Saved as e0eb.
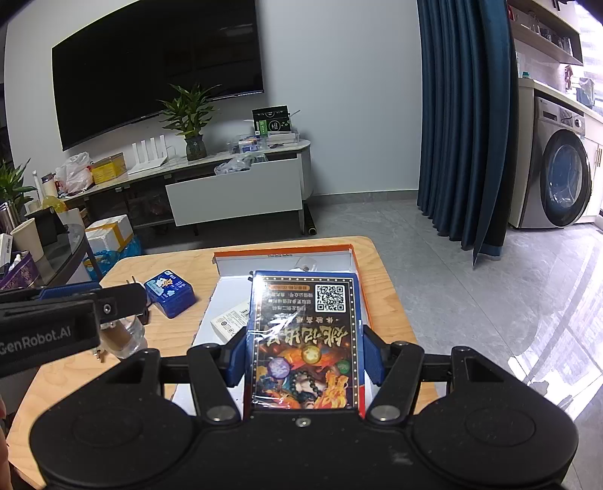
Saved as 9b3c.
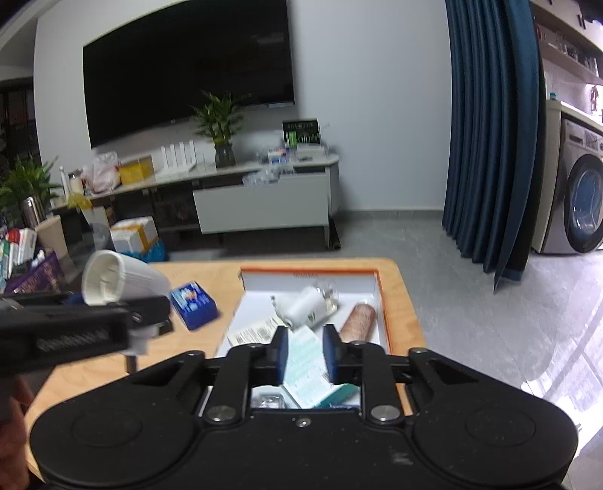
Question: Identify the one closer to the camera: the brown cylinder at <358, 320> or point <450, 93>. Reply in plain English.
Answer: Of the brown cylinder at <358, 320> and point <450, 93>, the shallower in depth is the brown cylinder at <358, 320>.

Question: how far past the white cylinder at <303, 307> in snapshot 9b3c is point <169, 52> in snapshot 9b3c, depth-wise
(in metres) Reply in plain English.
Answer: Along the optical axis, point <169, 52> in snapshot 9b3c is offset behind the white cylinder at <303, 307> in snapshot 9b3c by 0.76 meters.

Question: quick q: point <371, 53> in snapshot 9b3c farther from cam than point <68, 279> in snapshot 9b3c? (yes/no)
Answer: yes

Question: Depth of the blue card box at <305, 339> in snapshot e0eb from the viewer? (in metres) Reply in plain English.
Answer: Judging by eye, the blue card box at <305, 339> in snapshot e0eb is 0.11 meters from the camera.

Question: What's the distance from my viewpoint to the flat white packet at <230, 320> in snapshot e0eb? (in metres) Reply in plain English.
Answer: From where the picture was taken, the flat white packet at <230, 320> in snapshot e0eb is about 0.34 meters away.

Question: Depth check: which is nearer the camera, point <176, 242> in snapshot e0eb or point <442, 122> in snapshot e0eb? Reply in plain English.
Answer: Between point <176, 242> in snapshot e0eb and point <442, 122> in snapshot e0eb, the one that comes first in depth is point <442, 122> in snapshot e0eb.

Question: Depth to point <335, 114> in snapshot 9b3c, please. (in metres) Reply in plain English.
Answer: Judging by eye, point <335, 114> in snapshot 9b3c is 1.40 meters from the camera.

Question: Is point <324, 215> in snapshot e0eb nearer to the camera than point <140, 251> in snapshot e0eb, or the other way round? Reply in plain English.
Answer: Comparing point <140, 251> in snapshot e0eb with point <324, 215> in snapshot e0eb, the nearer to the camera is point <140, 251> in snapshot e0eb.

